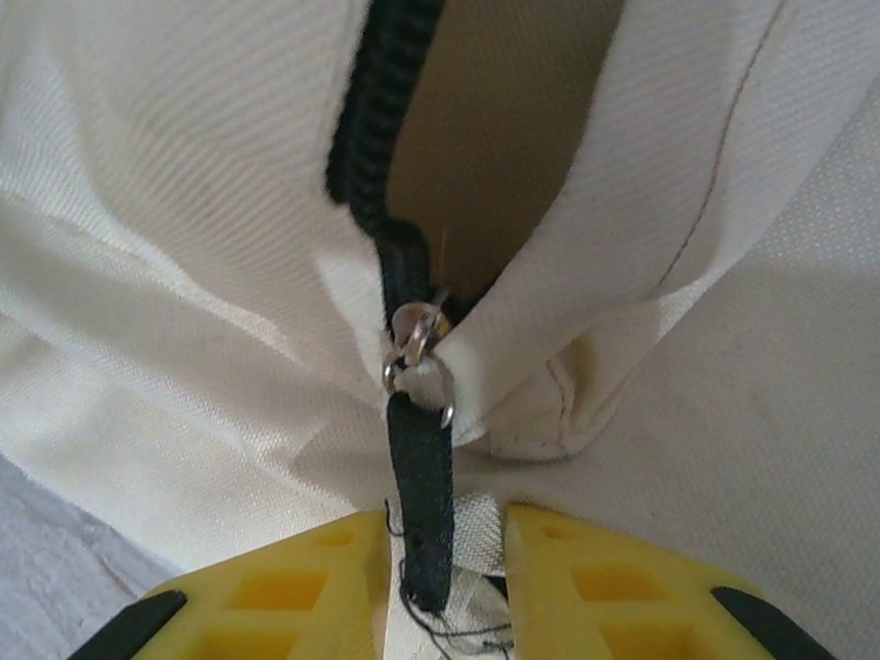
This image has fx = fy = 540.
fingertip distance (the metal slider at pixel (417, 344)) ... 3.9 cm.
